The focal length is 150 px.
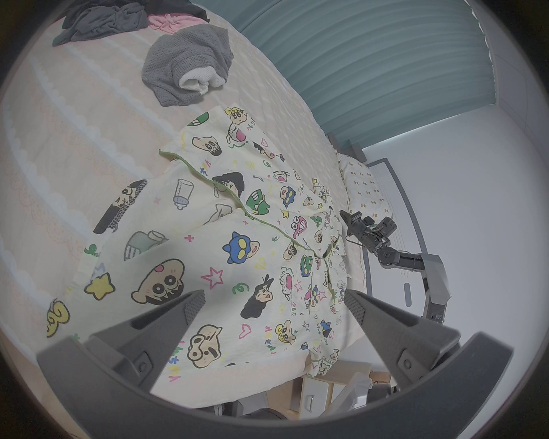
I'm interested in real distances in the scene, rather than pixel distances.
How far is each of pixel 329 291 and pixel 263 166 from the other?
0.343 m

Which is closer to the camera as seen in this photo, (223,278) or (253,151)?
(223,278)

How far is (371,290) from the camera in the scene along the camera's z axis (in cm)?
83.6

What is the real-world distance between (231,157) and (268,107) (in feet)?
1.020

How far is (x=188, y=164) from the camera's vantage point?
0.154 m

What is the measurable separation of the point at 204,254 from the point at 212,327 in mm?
79

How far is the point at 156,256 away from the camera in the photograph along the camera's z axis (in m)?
0.111

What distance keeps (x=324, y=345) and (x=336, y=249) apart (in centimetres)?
28.2

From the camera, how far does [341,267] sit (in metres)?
0.468

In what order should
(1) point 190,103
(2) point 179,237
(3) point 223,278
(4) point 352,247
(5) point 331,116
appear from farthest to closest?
(5) point 331,116 → (4) point 352,247 → (1) point 190,103 → (3) point 223,278 → (2) point 179,237

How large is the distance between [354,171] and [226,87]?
45.12 inches

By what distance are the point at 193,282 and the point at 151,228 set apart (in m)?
0.067

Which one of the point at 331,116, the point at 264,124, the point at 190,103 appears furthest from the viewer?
the point at 331,116

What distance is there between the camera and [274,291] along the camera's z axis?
0.215 m

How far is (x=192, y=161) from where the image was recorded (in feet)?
0.523

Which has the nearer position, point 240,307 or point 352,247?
point 240,307

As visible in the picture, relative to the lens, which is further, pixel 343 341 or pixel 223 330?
pixel 343 341

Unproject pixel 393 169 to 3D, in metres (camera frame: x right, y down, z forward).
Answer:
(1.173, -0.488, 1.158)

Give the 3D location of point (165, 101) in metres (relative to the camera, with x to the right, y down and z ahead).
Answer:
(-0.157, -0.171, 0.150)

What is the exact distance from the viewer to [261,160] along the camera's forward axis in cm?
27.6

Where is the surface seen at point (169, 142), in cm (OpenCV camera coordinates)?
(-13.3, -9.8, 15.2)

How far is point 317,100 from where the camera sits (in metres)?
1.153

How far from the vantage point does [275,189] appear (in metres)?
0.268
